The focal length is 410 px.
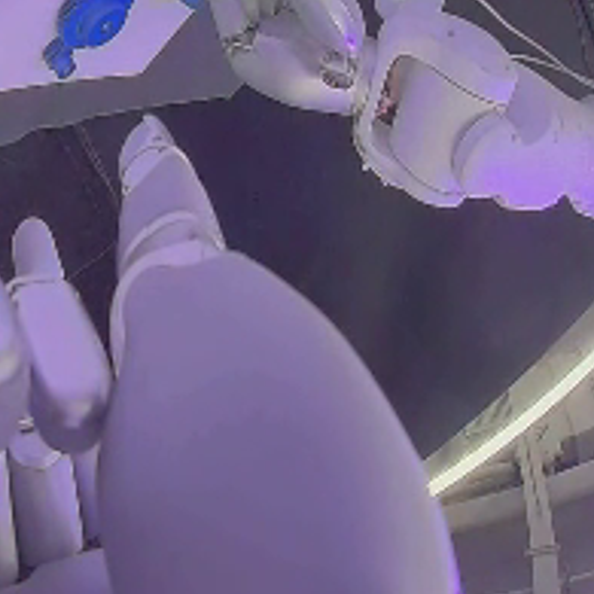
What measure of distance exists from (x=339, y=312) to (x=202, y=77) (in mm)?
647

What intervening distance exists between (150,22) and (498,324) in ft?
3.855

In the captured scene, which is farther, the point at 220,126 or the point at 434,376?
the point at 434,376

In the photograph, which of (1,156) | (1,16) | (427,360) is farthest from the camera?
(427,360)

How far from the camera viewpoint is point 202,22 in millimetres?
415

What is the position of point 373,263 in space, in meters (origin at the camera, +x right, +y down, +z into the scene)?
(0.201, -0.069, 1.098)

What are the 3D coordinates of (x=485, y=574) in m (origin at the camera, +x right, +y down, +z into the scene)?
(1.353, 1.413, 2.485)

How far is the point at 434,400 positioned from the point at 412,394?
3.10 inches

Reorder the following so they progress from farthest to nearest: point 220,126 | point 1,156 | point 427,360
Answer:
point 427,360 → point 220,126 → point 1,156

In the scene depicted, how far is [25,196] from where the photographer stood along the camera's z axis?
699mm

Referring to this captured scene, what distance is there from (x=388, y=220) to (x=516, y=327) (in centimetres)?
52.0

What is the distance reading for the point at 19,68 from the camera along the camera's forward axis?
0.774ft

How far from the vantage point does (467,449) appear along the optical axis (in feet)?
7.595

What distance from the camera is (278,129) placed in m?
0.961

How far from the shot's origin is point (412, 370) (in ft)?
3.934

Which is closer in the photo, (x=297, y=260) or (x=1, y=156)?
(x=1, y=156)

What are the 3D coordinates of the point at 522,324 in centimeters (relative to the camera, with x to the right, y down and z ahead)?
(70.5, 6.3, 122.9)

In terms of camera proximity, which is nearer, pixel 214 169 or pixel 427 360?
pixel 214 169

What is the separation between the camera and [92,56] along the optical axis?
30.6 cm

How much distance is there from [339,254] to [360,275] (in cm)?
7.6

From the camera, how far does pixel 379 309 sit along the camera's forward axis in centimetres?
113.5

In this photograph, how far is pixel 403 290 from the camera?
113.3cm

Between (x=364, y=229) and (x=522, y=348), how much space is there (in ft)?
2.070
